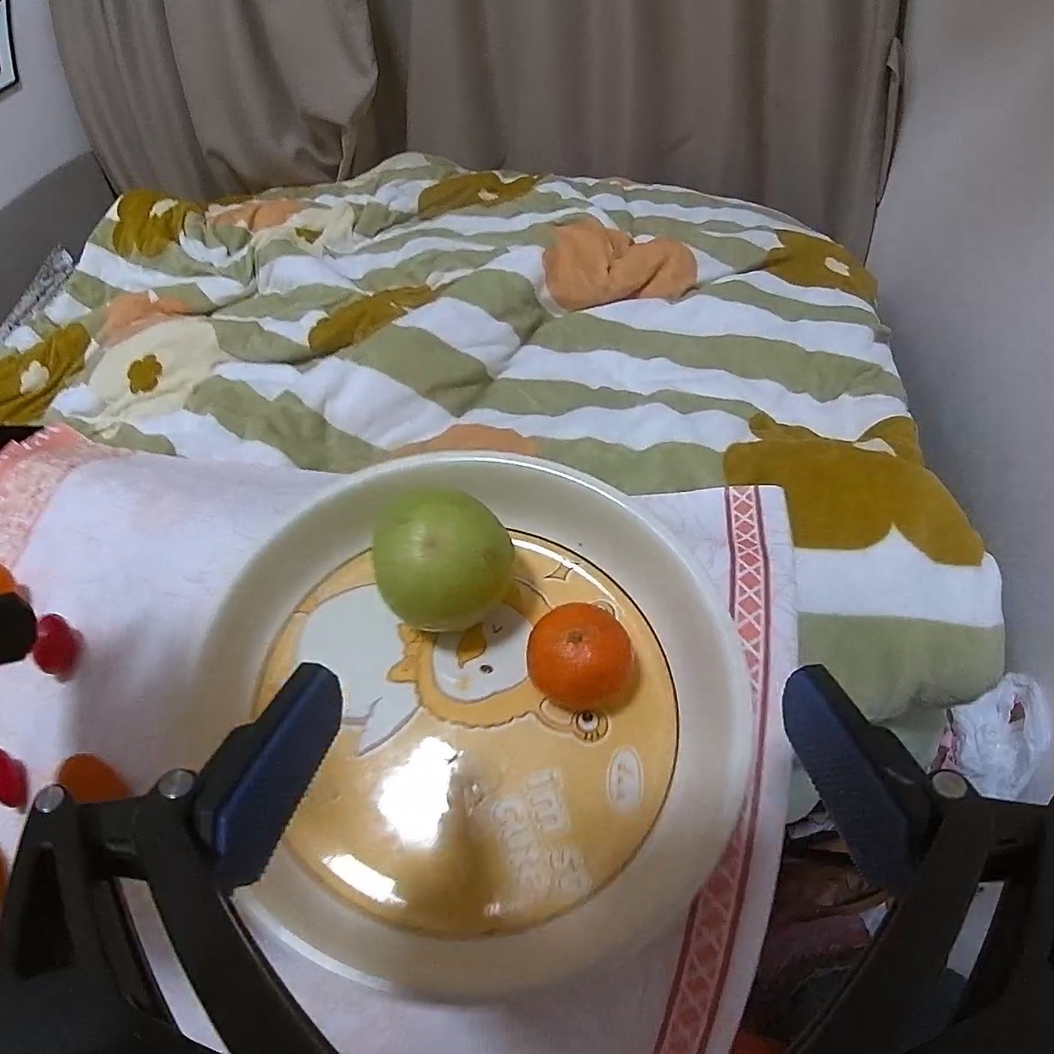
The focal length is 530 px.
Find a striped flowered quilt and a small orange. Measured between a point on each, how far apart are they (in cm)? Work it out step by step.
Striped flowered quilt: pixel (649, 338), depth ~ 62.0 cm
Small orange: pixel (578, 644), depth ~ 16.6 cm
Offset in the image plane ~ 28.8 cm
Depth offset = 62.0 - 16.6 = 45.4 cm
Total distance = sqrt(offset in the image plane**2 + depth offset**2) = sqrt(28.8**2 + 45.4**2) = 53.8 cm
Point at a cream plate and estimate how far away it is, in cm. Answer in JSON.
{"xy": [481, 838], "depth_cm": 15.5}
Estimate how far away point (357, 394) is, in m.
0.503
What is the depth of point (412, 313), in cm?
57.3
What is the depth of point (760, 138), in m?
0.897
